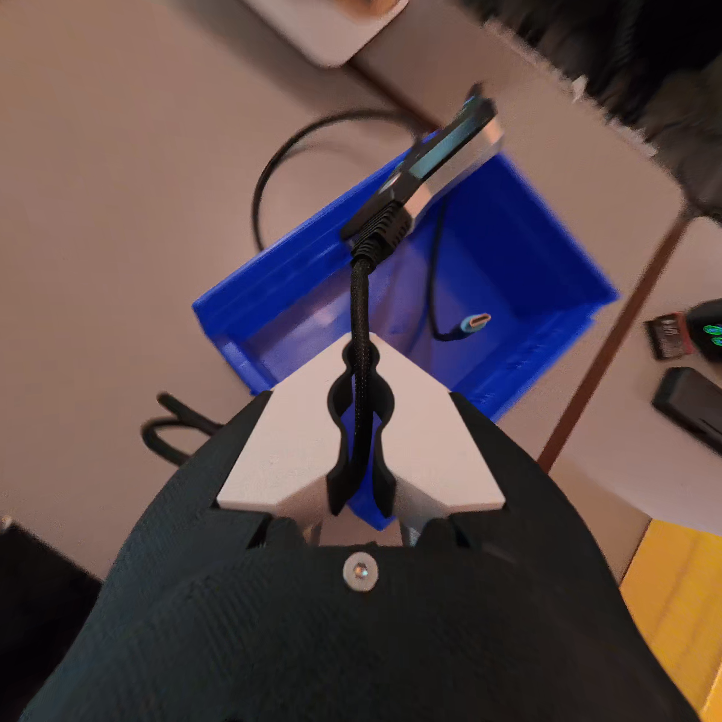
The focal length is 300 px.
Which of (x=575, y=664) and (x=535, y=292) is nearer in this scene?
(x=575, y=664)

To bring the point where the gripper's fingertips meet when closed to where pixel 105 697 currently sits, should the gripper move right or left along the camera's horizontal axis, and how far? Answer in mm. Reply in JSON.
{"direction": "left", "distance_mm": 32}

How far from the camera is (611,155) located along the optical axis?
40.2 centimetres

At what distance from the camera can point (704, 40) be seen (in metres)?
1.189

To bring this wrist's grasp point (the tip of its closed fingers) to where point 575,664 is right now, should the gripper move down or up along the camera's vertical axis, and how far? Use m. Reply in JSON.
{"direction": "down", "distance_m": 0.055}

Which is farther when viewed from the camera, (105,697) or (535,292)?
(535,292)

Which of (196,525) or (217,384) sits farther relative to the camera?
(217,384)

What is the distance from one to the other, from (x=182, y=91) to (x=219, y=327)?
298 mm

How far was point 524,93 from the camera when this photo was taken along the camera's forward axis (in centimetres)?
39.3

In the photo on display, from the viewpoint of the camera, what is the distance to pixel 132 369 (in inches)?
11.84

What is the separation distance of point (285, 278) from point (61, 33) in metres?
0.382

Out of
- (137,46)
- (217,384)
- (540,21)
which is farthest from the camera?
(540,21)

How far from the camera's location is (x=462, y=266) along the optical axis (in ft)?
1.162

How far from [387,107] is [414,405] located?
424 mm

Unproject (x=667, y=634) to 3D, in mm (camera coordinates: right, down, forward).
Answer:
(286, 255, 282)

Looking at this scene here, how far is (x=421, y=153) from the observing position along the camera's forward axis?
150 mm

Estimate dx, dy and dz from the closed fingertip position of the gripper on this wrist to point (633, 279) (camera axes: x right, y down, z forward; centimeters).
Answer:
(34.9, -8.9, 23.5)

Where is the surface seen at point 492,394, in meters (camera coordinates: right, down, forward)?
(0.114, 0.029, 0.262)

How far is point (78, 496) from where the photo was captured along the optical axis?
282 mm

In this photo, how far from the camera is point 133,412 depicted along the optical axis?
297 mm

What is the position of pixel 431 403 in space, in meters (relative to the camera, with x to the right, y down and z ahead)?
(0.021, 0.013, 0.090)

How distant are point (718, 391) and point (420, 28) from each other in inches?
22.85

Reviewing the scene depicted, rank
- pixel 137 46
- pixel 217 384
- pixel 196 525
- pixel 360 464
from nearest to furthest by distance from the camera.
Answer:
pixel 196 525, pixel 360 464, pixel 217 384, pixel 137 46

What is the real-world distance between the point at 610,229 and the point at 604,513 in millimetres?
350

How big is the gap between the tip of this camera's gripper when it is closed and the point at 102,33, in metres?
0.479

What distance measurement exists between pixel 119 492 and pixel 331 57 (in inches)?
20.73

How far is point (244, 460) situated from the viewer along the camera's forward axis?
0.238 feet
